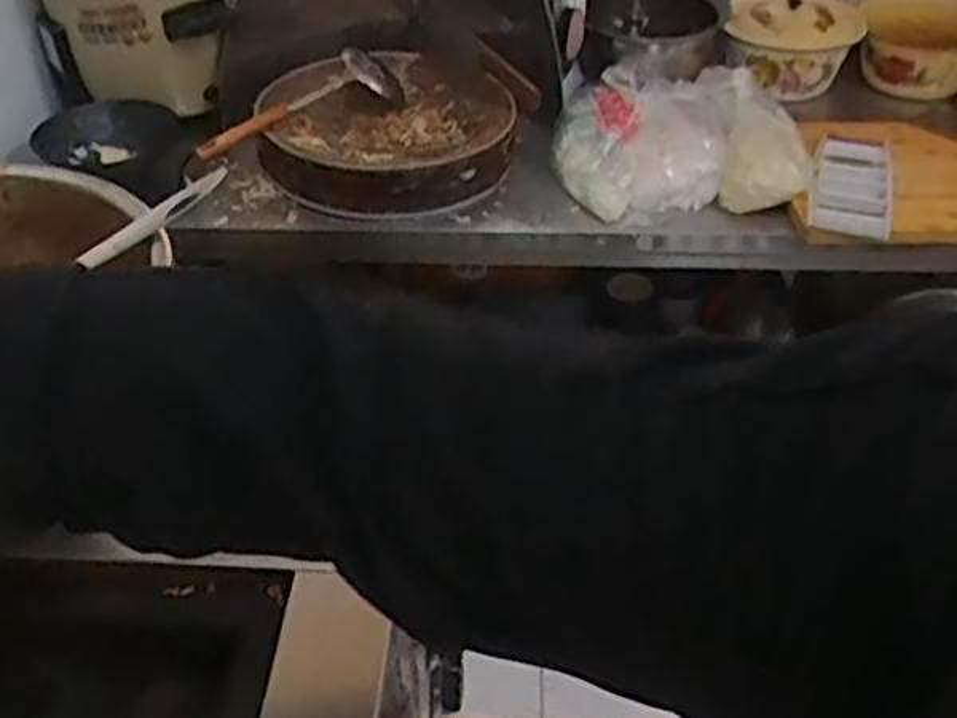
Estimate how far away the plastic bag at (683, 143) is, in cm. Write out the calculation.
Endpoints: (553, 149), (800, 132)
Physical span ≈ 34.9 cm
Span in the image = √((800 − 553)² + (149 − 132)²) = 248 px
Focal length ≈ 960 px
Distance from the camera = focal length × physical span ÷ span in the image = 960 × 34.9 ÷ 248 = 135.1 cm
